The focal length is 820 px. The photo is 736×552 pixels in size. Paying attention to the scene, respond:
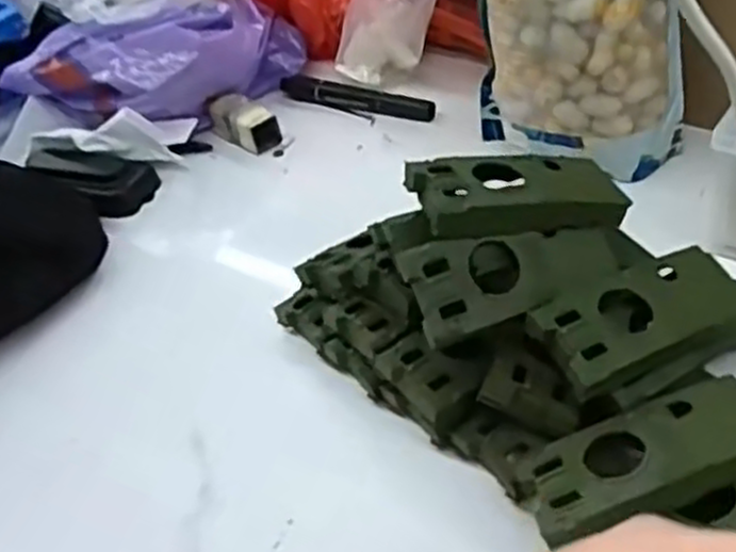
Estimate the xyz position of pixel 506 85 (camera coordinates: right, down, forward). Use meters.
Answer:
(0.095, -0.130, 0.551)

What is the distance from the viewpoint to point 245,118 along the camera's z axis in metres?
0.65

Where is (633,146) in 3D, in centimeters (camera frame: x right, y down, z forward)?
(17.7, -8.6, 53.0)

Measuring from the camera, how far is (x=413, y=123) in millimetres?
651

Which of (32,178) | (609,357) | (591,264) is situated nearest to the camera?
(609,357)

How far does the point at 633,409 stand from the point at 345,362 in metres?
0.17

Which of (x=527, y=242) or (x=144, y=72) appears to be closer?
(x=527, y=242)

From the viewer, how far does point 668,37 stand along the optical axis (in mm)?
501

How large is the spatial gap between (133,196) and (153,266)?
0.277 feet

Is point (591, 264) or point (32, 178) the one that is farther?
point (32, 178)

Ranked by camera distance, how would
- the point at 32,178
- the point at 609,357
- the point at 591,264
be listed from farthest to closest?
1. the point at 32,178
2. the point at 591,264
3. the point at 609,357

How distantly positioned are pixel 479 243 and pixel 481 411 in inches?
3.27

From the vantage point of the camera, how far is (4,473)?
48.8cm

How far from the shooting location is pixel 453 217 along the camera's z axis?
36.7 centimetres

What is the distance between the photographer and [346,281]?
1.466ft

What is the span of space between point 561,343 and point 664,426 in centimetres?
5.6

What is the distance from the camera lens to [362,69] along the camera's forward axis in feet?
2.29

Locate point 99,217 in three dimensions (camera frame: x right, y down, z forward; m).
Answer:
(-0.183, -0.041, 0.602)

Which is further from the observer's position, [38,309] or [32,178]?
[32,178]

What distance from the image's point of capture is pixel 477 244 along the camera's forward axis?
0.38 metres

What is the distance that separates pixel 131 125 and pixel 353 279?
270 mm

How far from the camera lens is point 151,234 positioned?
2.172 feet

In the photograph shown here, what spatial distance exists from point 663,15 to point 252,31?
333 millimetres
